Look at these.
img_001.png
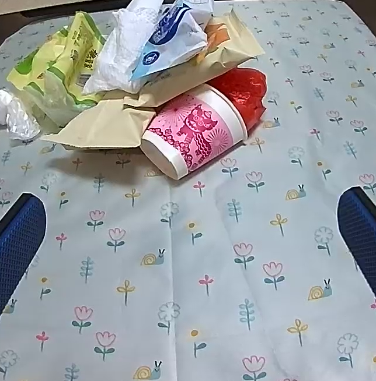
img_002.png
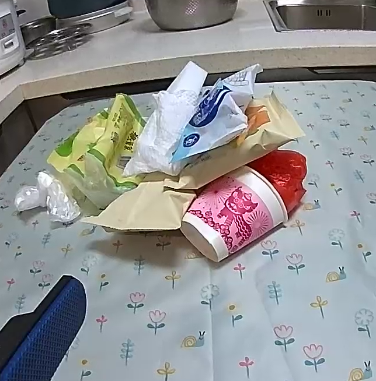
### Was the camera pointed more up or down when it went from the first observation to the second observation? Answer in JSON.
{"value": "up"}

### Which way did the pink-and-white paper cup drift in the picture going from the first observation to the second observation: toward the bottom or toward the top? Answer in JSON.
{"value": "toward the bottom"}

